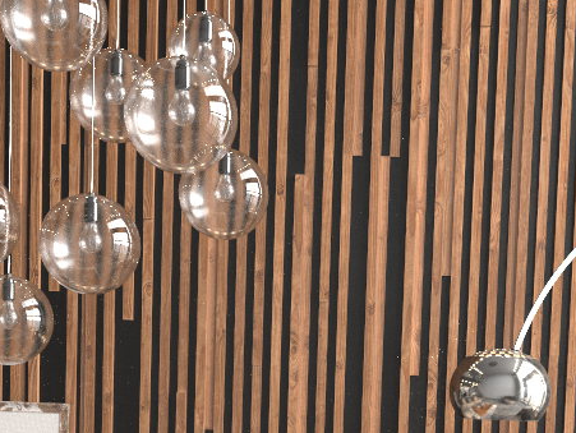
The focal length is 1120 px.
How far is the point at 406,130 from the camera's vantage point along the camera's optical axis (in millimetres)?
5232

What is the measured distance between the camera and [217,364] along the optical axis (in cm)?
511

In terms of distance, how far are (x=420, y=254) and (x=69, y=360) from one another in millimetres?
1669

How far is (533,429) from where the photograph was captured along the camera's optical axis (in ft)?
16.4

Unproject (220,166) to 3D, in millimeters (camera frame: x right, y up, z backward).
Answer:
(-173, 121, -3009)

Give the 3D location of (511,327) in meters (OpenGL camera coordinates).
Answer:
(1.01, -0.49, -5.06)

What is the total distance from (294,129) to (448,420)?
4.88 ft

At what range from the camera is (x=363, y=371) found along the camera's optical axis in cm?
509

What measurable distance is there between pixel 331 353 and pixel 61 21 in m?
2.91

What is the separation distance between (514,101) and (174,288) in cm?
175

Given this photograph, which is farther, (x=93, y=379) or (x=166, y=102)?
(x=93, y=379)

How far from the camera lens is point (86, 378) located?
16.9 ft

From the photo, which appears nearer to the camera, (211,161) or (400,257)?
(211,161)

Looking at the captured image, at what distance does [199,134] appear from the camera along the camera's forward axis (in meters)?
2.39

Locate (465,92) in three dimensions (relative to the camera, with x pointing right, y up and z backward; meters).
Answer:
(0.80, 0.54, -5.21)

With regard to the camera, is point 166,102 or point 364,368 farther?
point 364,368

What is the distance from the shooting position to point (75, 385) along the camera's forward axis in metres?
5.15

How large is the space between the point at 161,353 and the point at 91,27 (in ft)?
9.32

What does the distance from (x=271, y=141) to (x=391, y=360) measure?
44.3 inches

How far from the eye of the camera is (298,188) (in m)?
5.20

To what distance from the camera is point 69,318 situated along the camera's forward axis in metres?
5.19
